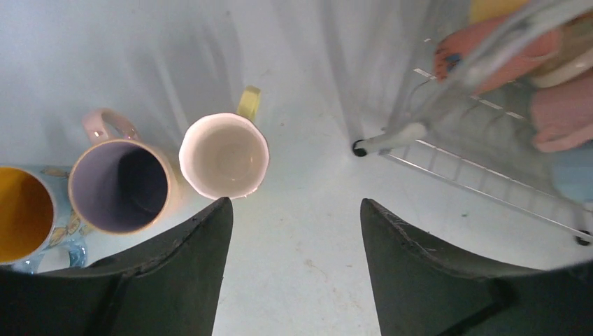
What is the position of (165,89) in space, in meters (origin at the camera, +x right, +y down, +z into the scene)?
(-0.169, -0.102, 0.381)

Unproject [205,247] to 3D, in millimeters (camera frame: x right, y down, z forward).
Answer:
(-33, 28, 107)

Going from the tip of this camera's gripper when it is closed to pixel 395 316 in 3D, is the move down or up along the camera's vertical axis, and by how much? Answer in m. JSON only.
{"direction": "down", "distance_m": 0.030}

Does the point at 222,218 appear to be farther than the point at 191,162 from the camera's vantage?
No

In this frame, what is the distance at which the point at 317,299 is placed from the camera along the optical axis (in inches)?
15.95

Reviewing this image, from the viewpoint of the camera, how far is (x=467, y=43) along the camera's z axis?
325mm

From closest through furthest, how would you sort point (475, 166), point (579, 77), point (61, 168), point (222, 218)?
point (222, 218) < point (61, 168) < point (579, 77) < point (475, 166)

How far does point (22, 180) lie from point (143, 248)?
0.272 m

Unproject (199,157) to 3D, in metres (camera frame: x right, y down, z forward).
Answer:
(-0.093, -0.011, 0.284)

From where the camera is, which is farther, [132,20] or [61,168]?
[132,20]

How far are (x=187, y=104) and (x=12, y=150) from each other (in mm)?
211

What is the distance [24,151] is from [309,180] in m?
0.351

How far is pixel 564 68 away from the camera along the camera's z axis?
32.9cm

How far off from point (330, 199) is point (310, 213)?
0.033 metres

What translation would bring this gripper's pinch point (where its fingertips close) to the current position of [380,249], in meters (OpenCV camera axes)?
(0.032, 0.012, -0.038)

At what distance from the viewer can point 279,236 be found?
1.309ft

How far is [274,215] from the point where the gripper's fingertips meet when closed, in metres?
0.254

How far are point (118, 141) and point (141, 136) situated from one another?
0.118m

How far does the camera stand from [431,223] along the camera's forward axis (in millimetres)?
427

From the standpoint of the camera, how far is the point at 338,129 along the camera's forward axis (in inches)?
16.14

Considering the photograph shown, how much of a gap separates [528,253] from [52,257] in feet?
2.133

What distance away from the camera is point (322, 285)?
1.333 feet

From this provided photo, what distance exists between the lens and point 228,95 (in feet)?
1.283

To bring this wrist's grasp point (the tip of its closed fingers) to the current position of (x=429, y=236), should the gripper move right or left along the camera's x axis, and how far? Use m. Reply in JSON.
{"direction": "right", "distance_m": 0.043}

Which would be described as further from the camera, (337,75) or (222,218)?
(337,75)

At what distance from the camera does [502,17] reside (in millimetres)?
296

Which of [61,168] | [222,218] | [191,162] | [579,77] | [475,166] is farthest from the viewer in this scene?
[475,166]
